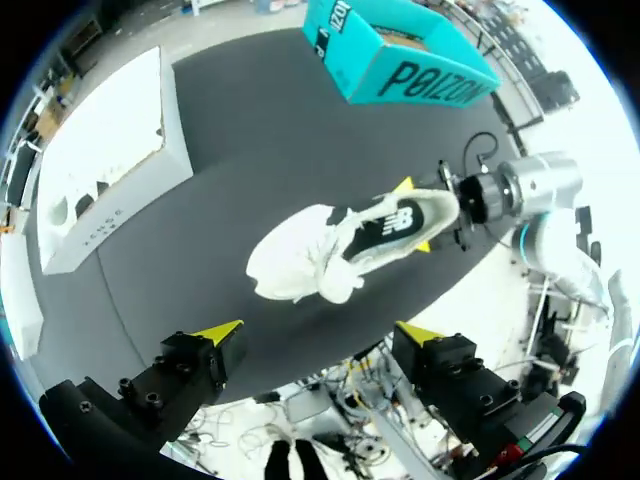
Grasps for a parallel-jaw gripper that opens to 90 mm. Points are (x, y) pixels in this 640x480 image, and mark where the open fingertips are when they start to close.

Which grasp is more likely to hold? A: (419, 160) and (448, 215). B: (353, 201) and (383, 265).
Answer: B

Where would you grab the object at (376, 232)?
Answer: [[350, 207], [378, 268]]

